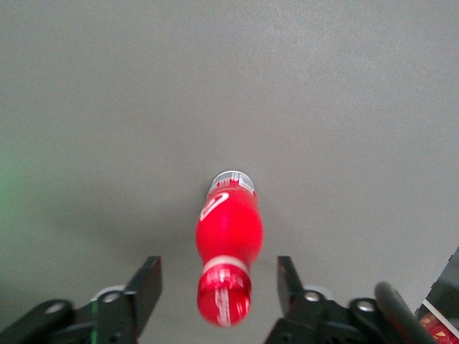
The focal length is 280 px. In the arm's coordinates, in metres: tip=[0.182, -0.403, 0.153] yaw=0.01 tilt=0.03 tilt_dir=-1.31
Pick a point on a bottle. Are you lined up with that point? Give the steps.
Bottle: at (228, 244)
Where the gripper would land: (215, 267)
Offset right in the image ≈ 0.007 m
Offset up in the image ≈ 0.010 m
Image right, in the arm's axes = (cos(yaw), sin(yaw)) = (cos(0.01), sin(0.01)) = (1.000, 0.010)
Image up, in the arm's axes = (-sin(yaw), cos(yaw)) = (-0.010, 1.000)
Move = offset right * image right + offset up * image up = 0.007 * (1.000, 0.010) + 0.010 * (-0.010, 1.000) = (0.007, 0.010) m
Target = tip + move = (0.182, -0.403) + (0.007, 0.010) = (0.189, -0.393) m
Length of the move = sqrt(0.007^2 + 0.010^2) = 0.012 m
Lined up (within 0.02 m)? 0.012 < 0.02, so yes
